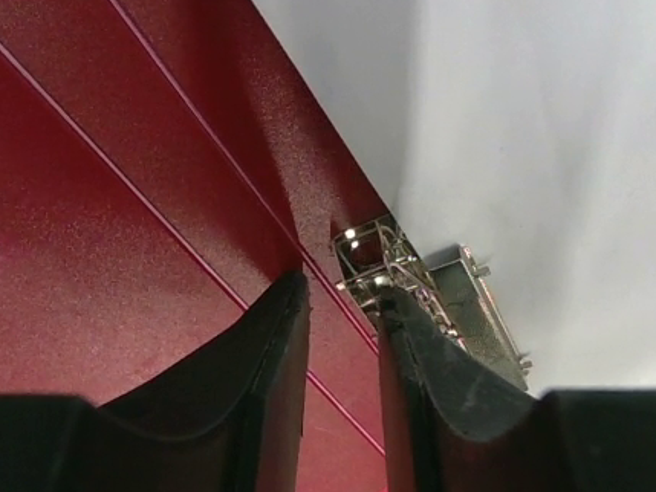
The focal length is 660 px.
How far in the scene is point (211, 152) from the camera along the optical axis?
0.119 meters

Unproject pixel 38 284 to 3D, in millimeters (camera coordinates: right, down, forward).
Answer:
(-57, 8, 133)

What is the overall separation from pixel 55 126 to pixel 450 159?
0.237 feet

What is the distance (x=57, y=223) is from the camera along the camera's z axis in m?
0.124

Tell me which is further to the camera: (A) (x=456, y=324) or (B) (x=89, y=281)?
(A) (x=456, y=324)

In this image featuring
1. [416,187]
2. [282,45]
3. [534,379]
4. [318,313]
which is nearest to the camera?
[282,45]

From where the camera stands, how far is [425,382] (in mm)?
87

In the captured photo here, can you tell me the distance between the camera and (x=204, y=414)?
74 millimetres

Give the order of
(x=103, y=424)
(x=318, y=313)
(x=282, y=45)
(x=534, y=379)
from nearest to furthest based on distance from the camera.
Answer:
(x=103, y=424) < (x=282, y=45) < (x=318, y=313) < (x=534, y=379)

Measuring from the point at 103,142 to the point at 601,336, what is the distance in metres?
0.147

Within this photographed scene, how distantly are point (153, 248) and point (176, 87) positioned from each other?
0.037 metres

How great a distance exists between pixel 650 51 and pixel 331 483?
0.158 meters

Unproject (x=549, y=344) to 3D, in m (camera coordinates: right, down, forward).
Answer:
(0.063, 0.028, 0.187)

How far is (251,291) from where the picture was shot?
0.480 ft

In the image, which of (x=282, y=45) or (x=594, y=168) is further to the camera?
(x=594, y=168)

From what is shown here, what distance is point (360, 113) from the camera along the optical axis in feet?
0.387

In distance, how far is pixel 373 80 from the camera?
0.114m

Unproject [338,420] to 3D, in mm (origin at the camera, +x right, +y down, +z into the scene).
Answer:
(3, 50, 190)

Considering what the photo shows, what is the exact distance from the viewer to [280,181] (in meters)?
0.126

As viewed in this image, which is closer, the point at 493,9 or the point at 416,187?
the point at 493,9

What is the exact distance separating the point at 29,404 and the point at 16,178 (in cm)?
9.1

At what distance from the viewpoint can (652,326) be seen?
0.192 meters

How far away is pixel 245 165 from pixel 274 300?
0.085ft
